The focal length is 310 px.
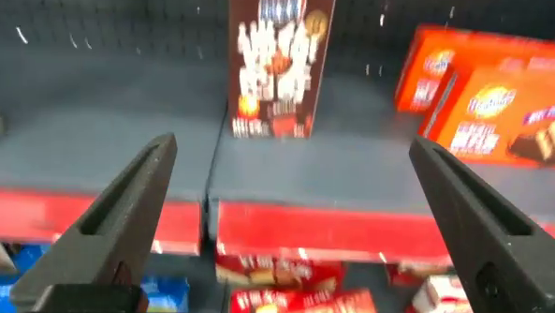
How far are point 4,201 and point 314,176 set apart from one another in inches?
9.67

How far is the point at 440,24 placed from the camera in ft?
1.38

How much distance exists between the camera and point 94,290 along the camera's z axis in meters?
0.06

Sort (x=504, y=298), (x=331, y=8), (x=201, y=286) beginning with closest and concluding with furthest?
(x=504, y=298) → (x=331, y=8) → (x=201, y=286)

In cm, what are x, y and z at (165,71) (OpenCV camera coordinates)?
(-15.1, -11.4, 40.9)

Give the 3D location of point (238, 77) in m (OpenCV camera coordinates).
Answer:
(-0.036, -0.072, 0.277)

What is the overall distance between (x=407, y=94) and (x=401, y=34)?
0.11 m

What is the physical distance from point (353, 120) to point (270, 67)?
13.3 centimetres

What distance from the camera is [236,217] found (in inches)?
9.59

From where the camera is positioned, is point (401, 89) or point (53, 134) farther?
point (401, 89)

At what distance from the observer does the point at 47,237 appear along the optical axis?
24.3cm

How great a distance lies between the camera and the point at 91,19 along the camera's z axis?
41.8 cm

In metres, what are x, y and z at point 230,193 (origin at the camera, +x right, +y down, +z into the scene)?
(-0.037, 0.030, 0.246)

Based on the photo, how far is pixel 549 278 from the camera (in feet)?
0.21

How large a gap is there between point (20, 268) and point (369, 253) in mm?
540

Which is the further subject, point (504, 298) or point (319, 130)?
point (319, 130)

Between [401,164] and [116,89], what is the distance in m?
0.33

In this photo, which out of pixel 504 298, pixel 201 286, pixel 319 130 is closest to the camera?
pixel 504 298

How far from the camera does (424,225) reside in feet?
0.83

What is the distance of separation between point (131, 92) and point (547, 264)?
384mm

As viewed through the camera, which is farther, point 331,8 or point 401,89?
point 401,89

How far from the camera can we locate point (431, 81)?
1.198ft

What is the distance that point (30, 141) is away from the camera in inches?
10.63
